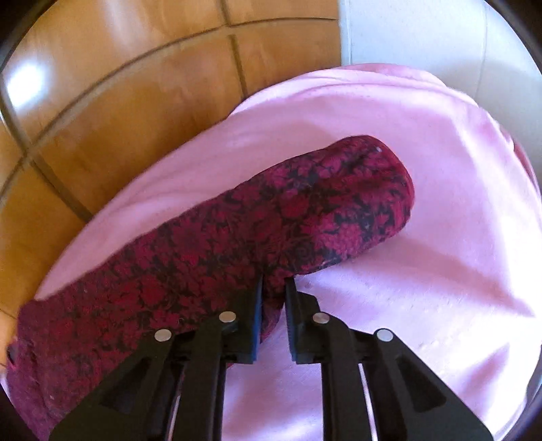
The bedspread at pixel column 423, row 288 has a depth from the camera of 11.1 centimetres.
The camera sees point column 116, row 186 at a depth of 34.1 centimetres.
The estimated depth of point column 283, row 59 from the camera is 40.3 centimetres.
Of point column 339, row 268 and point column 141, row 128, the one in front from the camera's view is point column 339, row 268.
